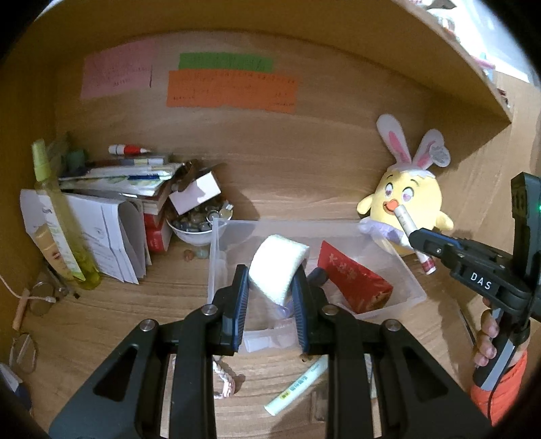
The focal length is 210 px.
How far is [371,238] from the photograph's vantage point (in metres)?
0.324

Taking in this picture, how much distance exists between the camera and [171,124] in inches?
11.17

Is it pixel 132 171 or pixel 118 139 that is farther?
pixel 118 139

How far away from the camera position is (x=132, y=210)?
0.216 m

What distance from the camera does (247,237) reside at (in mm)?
291

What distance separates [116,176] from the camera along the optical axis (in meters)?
0.211

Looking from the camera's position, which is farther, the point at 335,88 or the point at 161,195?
the point at 335,88

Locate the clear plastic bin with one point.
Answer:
(216, 257)

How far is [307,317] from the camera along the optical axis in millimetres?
74

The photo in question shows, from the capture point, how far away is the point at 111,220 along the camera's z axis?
181mm

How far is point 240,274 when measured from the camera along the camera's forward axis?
109 millimetres

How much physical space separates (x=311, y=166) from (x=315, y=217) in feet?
0.390

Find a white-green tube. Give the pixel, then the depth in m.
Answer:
(298, 388), 0.157 m

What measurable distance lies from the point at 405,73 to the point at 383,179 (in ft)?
0.750

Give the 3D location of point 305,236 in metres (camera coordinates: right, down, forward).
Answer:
(0.053, 0.027, 0.307)

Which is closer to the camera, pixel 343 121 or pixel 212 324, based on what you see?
pixel 212 324

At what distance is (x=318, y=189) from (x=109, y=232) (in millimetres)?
366

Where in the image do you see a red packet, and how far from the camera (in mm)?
(352, 280), 253 mm

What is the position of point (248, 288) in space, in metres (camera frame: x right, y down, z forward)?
(-0.012, 0.039, 0.110)

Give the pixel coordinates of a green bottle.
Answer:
(57, 216)

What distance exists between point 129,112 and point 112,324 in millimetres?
317
